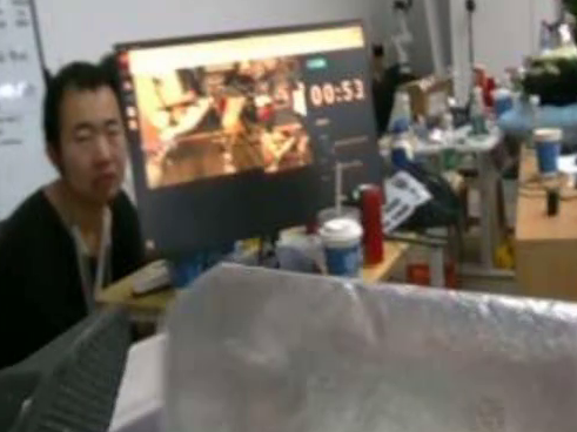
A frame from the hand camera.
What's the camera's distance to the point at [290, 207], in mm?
1417 mm
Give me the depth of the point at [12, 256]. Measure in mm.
1483 mm
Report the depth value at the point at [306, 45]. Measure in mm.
1410 mm
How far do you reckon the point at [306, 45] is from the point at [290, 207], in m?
0.298 m
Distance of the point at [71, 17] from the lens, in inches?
117.4 in
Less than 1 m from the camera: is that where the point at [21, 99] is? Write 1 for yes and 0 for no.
0
